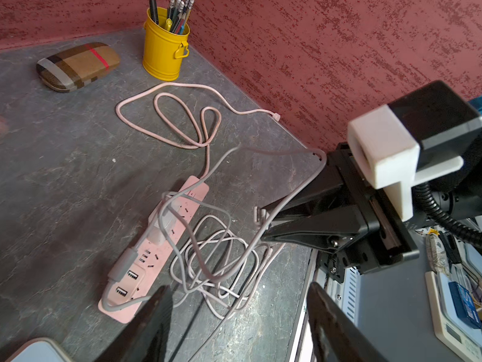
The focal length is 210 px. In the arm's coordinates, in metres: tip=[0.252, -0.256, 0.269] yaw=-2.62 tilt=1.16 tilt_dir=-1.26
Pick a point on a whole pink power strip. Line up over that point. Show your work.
Whole pink power strip: pixel (135, 283)
Where the gripper would land: (158, 326)
Offset right in the image ≈ -0.042 m
Offset up in the image ≈ 0.043 m
Image right, in the arm's axes = (cos(yaw), sin(yaw)) = (cos(-2.62), sin(-2.62)) = (-0.867, -0.498)
Image up, in the arm's axes = (-sin(yaw), cos(yaw)) = (0.498, -0.867)
Move = offset right × image right + offset up × image up = -0.042 × (-0.867, -0.498) + 0.043 × (0.498, -0.867) = (0.058, -0.016) m
Goal = tip + move = (0.252, -0.256) + (0.058, -0.016) = (0.310, -0.272) m
Distance to move = √(0.058² + (-0.016)²) = 0.060 m
Lined up before moving (within 0.02 m)? 0.060 ≥ 0.02, so no
